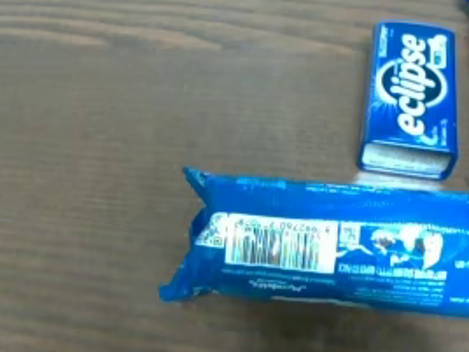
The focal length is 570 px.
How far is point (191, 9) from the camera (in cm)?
32.0
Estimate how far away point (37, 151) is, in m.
0.263
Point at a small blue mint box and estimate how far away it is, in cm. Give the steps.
Position in the image: (408, 137)
Opposite edges: (368, 93), (455, 104)
Size in pixels = sqrt((455 - 368)**2 + (104 - 93)**2) = 88 px
Actual size ~ 3.7 cm
Depth = focal length * actual size / size in pixels = 570 * 3.7 / 88 = 24.0 cm
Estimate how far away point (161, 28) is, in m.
0.311
